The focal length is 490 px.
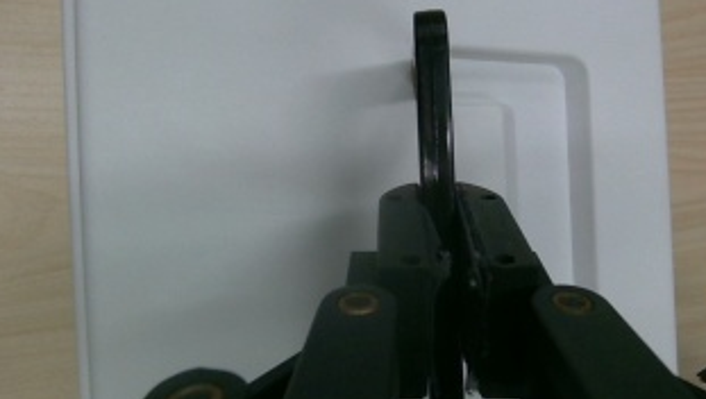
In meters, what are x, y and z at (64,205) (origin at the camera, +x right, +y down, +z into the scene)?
(-0.138, 0.003, 0.247)

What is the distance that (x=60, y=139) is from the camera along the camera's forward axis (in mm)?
245

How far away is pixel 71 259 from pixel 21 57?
9.7 centimetres

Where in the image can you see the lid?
(250, 94)

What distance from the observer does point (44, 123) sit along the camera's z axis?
24.3cm

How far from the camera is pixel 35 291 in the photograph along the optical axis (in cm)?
24.7

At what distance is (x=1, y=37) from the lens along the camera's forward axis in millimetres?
236

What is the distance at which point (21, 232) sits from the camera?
24.4 cm

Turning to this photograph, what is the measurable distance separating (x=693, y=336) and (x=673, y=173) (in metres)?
0.127

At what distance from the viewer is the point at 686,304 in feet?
1.144

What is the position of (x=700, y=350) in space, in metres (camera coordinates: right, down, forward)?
(0.265, 0.116, 0.355)

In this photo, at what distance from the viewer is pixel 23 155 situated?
9.52 inches

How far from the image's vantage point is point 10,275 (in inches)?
9.62
